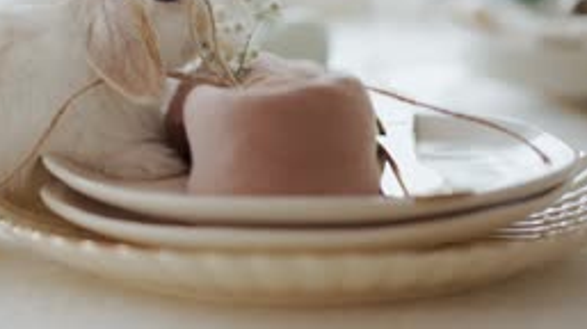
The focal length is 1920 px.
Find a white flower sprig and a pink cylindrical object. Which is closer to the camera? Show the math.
White flower sprig: at (243, 28), depth ≈ 88.5 cm
Pink cylindrical object: at (284, 133), depth ≈ 75.2 cm
Depths: 75.2 < 88.5
Closer to the camera: pink cylindrical object
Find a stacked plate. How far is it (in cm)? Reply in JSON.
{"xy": [334, 222], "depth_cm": 72.8}
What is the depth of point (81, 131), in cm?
83.4
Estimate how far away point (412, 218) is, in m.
0.73
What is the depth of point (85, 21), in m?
0.82
